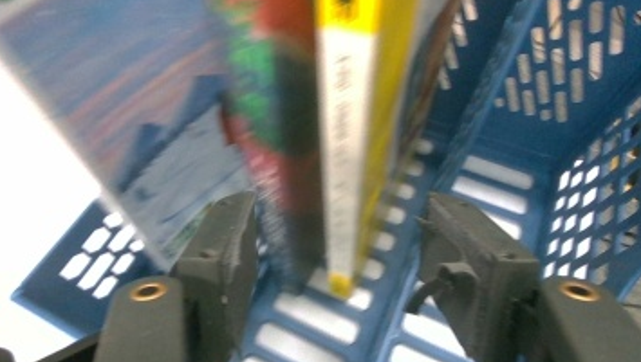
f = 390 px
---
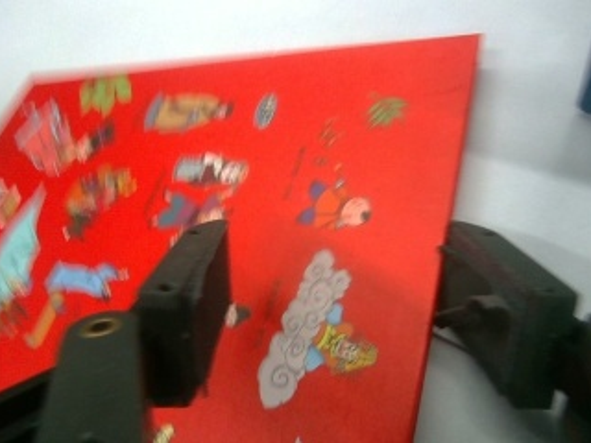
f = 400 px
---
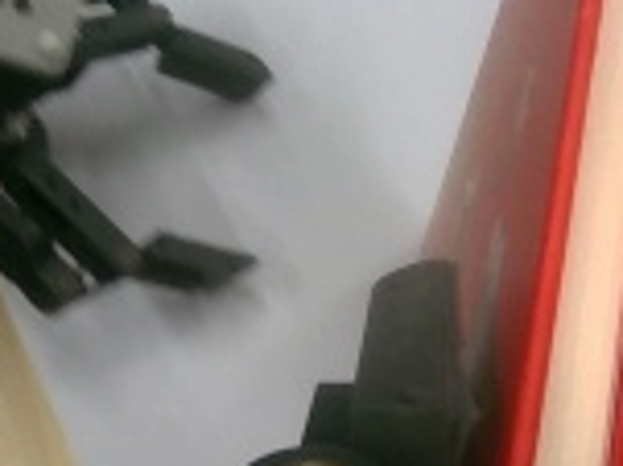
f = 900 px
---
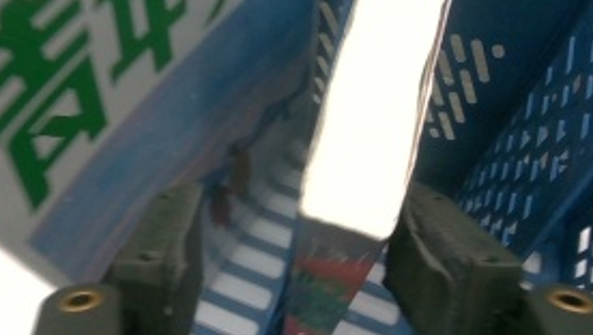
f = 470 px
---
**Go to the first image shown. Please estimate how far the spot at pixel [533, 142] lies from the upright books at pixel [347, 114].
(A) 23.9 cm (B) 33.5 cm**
(A) 23.9 cm

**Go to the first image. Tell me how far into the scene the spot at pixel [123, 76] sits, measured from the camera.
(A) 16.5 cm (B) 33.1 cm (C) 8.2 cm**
(A) 16.5 cm

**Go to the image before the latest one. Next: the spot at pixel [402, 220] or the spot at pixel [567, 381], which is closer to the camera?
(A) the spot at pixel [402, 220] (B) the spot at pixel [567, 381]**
(B) the spot at pixel [567, 381]

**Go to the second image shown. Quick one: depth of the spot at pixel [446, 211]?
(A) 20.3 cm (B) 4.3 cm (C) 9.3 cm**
(C) 9.3 cm

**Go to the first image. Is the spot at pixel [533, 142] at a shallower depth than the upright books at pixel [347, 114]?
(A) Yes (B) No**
(B) No

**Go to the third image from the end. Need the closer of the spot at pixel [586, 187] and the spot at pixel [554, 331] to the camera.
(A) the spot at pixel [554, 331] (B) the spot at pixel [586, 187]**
(A) the spot at pixel [554, 331]

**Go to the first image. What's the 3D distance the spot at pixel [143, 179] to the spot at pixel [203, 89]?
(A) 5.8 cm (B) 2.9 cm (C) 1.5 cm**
(A) 5.8 cm

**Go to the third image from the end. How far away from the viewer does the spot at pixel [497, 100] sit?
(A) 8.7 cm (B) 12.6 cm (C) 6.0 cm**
(B) 12.6 cm

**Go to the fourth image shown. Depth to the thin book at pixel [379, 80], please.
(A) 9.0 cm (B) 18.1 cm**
(A) 9.0 cm

